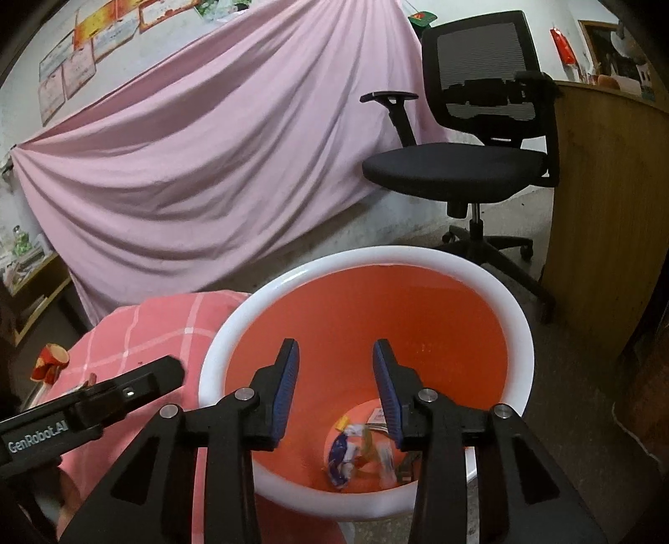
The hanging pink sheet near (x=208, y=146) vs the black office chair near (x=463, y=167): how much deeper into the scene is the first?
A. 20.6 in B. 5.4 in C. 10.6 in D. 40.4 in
C.
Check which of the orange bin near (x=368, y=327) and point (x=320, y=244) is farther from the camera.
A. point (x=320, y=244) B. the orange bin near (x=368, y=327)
A.
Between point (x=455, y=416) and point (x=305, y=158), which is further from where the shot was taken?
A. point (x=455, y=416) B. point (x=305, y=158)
B.
